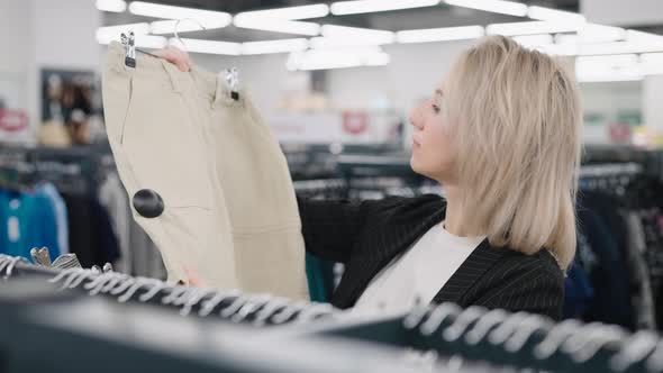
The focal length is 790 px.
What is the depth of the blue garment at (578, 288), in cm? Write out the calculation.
Edges: (580, 262), (576, 317)
True span ≈ 22.8 cm
Apparent span = √((580 − 576)² + (317 − 262)²) = 55 px
Depth = focal length × true span ÷ apparent span = 790 × 22.8 ÷ 55 = 327.5 cm
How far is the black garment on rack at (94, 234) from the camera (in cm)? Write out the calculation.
Edges: (86, 193), (97, 265)
True span ≈ 37.0 cm
Apparent span = √((97 − 86)² + (265 − 193)²) = 73 px
Depth = focal length × true span ÷ apparent span = 790 × 37.0 ÷ 73 = 400.4 cm
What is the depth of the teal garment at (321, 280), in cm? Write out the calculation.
Edges: (319, 257), (320, 301)
True span ≈ 14.8 cm
Apparent span = √((320 − 319)² + (301 − 257)²) = 44 px
Depth = focal length × true span ÷ apparent span = 790 × 14.8 ÷ 44 = 265.7 cm
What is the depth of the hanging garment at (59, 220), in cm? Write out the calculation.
Edges: (47, 182), (68, 251)
True span ≈ 35.4 cm
Apparent span = √((68 − 47)² + (251 − 182)²) = 72 px
Depth = focal length × true span ÷ apparent span = 790 × 35.4 ÷ 72 = 388.4 cm
